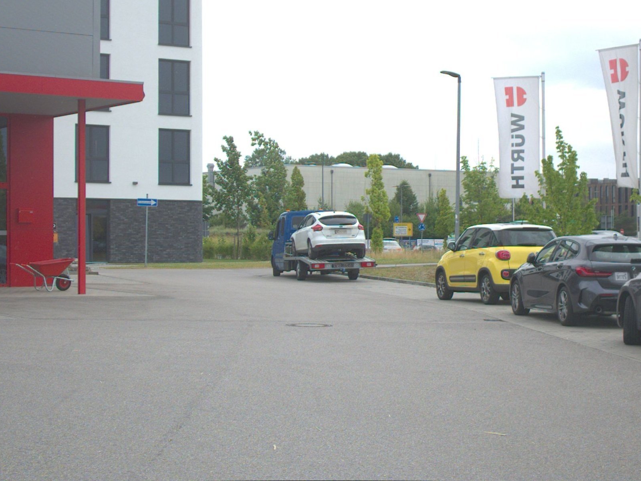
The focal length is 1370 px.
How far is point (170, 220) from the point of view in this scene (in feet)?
206

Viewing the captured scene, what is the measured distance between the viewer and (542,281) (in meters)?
23.2

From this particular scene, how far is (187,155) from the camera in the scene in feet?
208

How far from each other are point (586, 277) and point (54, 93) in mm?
11738

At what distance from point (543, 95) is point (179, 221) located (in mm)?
23551

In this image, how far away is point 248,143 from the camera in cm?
7390

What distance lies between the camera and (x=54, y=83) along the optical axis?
27345mm

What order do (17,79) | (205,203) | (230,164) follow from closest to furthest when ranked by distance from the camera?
(17,79) → (205,203) → (230,164)

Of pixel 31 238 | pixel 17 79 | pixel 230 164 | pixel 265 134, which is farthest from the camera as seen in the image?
pixel 230 164

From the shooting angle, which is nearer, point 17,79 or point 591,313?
point 591,313

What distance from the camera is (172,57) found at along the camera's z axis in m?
62.9

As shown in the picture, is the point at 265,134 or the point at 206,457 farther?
the point at 265,134

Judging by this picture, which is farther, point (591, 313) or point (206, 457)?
point (591, 313)

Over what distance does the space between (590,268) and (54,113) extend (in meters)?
15.4

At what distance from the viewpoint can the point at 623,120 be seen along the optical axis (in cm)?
3859

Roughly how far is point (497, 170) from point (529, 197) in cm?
269

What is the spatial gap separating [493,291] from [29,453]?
1978cm

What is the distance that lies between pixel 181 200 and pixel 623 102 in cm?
2872

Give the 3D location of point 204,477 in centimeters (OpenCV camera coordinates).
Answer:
(-70, 141, 822)

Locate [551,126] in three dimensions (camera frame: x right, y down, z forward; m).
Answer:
(7.47, -3.67, 44.28)

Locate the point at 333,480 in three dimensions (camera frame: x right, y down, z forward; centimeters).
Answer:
(8, 142, 815)

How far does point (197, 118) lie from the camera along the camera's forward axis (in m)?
63.6

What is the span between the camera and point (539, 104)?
1748 inches
